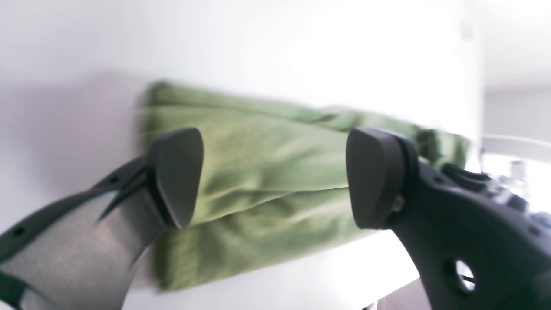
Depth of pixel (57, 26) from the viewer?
130 mm
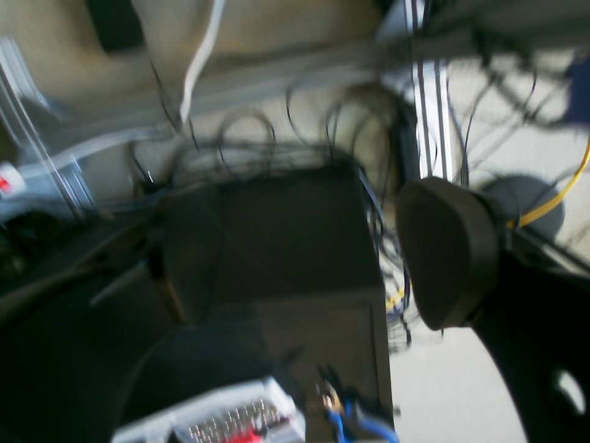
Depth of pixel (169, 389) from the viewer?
378 mm
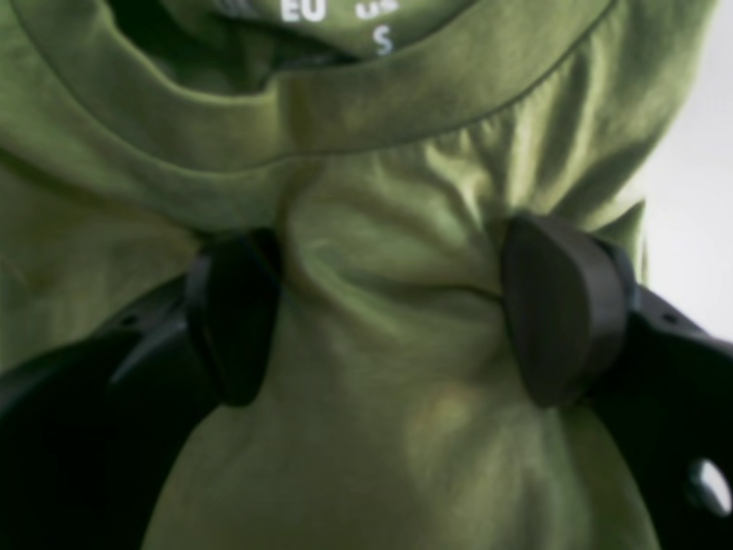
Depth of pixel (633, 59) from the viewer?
89 mm
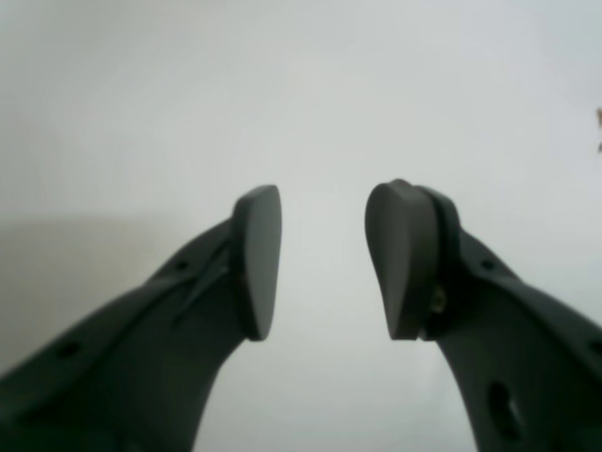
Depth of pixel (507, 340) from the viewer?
66 mm
